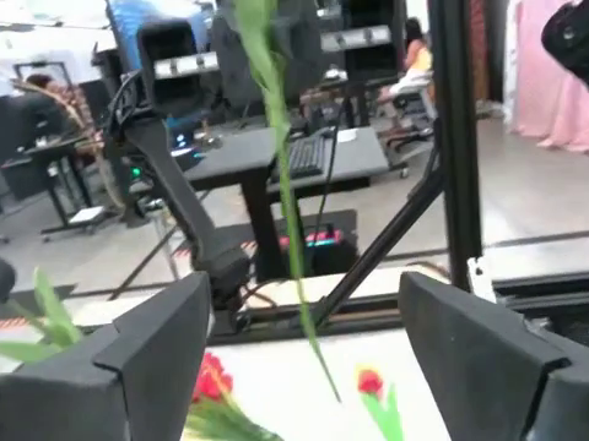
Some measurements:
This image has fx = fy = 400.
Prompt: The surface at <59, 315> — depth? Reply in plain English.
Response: From the lens, the surface at <59, 315> is about 0.25 m away.

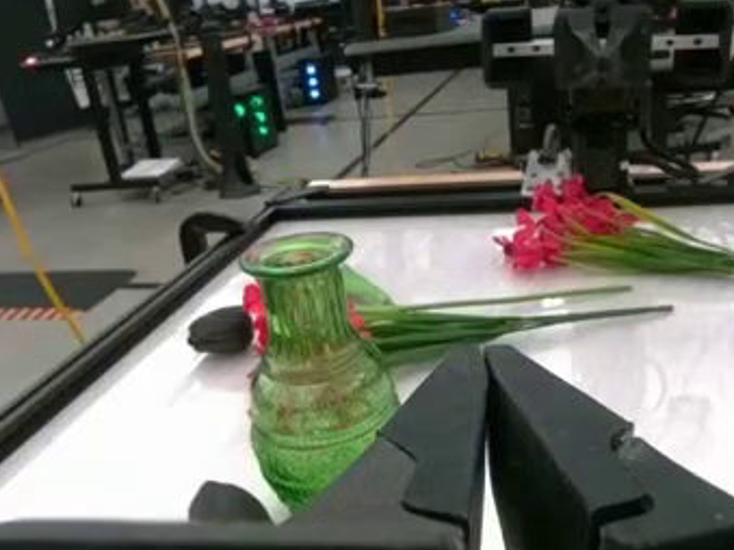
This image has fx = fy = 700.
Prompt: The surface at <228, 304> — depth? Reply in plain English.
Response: From the lens, the surface at <228, 304> is about 0.62 m away.

